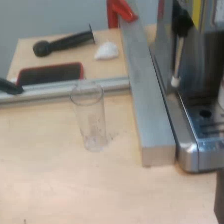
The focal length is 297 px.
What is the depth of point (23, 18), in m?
1.246
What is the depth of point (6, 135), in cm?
56.0
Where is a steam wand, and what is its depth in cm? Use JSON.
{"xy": [179, 56], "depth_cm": 45.3}
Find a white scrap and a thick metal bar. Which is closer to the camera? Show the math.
White scrap: pixel (106, 50), depth ≈ 68.1 cm
Thick metal bar: pixel (145, 87), depth ≈ 53.6 cm
Comparison: 53.6 < 68.1
Answer: thick metal bar
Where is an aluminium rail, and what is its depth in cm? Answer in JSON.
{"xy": [32, 91], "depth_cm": 60.1}
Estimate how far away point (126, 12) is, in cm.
70.9
